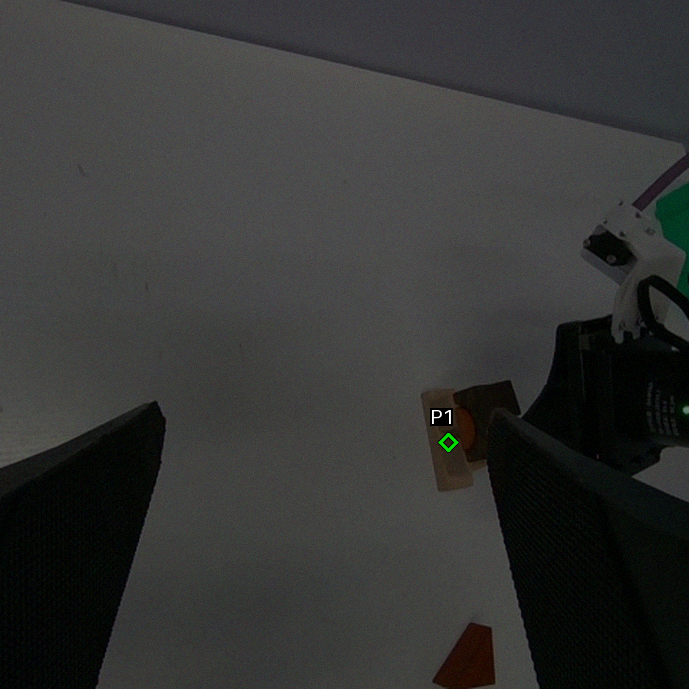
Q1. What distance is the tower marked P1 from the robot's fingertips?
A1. ~14.3 inches.

